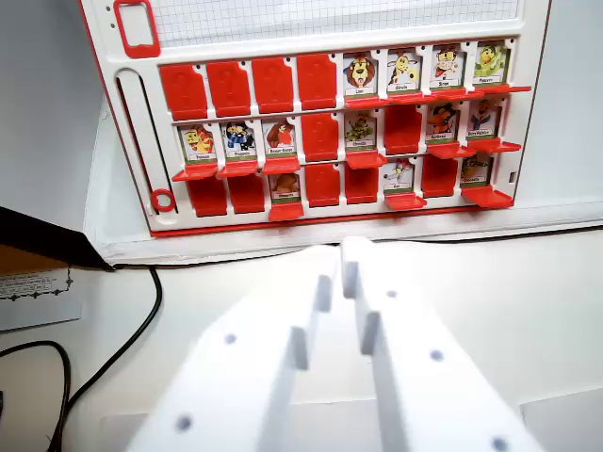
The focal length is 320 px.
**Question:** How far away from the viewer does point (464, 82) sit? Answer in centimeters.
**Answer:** 24.3cm

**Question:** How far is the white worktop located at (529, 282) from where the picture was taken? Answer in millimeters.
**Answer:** 277mm

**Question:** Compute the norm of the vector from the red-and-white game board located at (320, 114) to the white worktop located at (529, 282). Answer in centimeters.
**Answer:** 22.5cm

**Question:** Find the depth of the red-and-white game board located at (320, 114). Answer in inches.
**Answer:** 9.7in

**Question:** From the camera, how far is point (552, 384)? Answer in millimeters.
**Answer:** 244mm

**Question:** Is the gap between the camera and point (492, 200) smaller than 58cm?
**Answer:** Yes

